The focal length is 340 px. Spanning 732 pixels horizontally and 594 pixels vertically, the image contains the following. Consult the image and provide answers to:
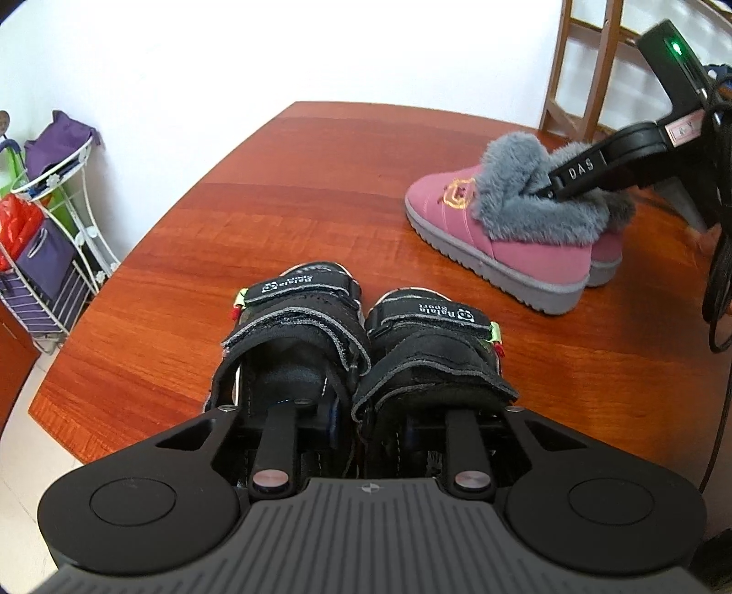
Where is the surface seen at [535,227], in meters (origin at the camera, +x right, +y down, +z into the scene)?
(0.113, -0.052, 0.217)

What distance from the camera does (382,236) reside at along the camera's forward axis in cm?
31.7

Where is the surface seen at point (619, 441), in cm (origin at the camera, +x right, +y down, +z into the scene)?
(17.3, 9.9, 18.1)

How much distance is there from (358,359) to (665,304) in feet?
1.134

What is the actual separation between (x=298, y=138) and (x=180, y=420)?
0.433m

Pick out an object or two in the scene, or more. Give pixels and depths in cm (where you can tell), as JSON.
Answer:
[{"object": "plain white wall", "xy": [229, 55], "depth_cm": 54.1}, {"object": "white wire rack", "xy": [60, 220]}, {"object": "pink boots", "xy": [517, 220], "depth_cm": 22.2}, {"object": "wooden table", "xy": [320, 183], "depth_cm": 38.1}]

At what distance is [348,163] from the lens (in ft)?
1.357

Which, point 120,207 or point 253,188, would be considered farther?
point 120,207

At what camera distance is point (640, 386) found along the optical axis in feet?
0.682

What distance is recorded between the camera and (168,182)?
82.3cm

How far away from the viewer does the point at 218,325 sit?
0.808ft

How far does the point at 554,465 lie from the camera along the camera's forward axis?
61mm

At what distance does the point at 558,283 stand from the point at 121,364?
0.343m

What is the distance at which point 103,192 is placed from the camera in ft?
2.893

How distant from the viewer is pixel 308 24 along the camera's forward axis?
1.585 feet

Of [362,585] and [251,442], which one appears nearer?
[362,585]

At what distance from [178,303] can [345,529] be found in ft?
0.885

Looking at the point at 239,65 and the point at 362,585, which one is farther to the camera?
the point at 239,65
